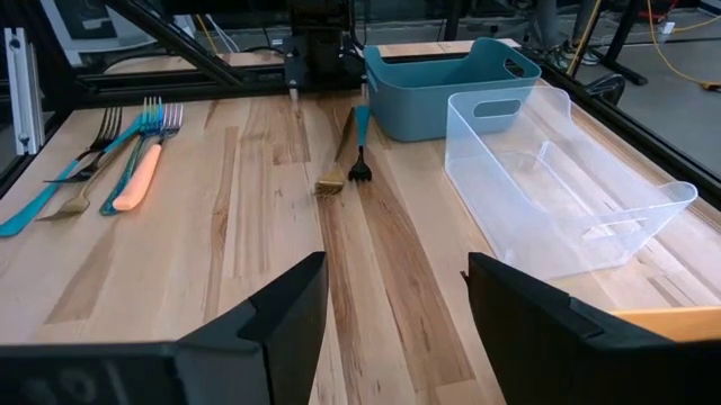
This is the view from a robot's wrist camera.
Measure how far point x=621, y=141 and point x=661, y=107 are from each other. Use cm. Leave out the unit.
253.7
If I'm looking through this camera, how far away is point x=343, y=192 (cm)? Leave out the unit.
38.7
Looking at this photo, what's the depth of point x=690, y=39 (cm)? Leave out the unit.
332.6
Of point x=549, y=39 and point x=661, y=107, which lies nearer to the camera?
point x=661, y=107
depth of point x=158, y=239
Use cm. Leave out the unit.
33.2
